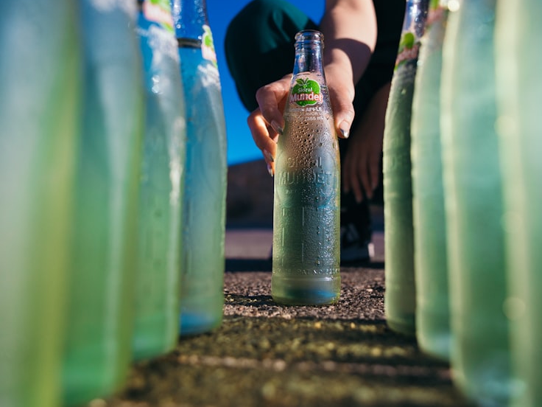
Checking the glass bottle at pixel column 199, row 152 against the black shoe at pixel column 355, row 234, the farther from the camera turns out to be the black shoe.
